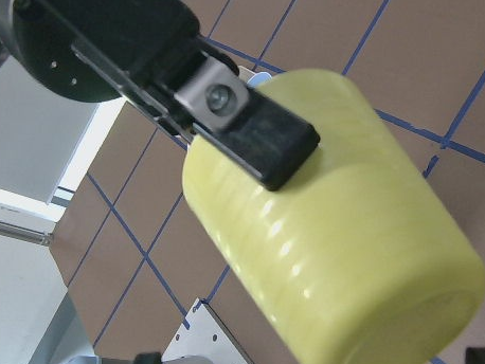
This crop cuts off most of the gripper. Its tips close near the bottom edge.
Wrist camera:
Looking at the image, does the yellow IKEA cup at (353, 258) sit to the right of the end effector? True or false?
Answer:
true
